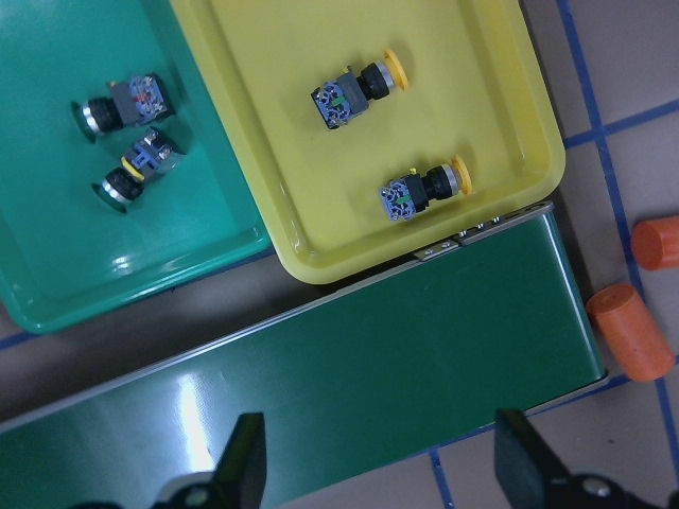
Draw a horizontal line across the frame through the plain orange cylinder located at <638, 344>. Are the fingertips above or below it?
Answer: In the frame, the fingertips are below the plain orange cylinder located at <638, 344>.
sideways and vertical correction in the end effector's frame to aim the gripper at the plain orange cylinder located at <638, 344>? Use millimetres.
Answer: It's 255 mm right and 49 mm down in the gripper's frame.
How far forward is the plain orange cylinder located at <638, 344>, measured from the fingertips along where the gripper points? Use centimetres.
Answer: About 27.8 cm along the axis.
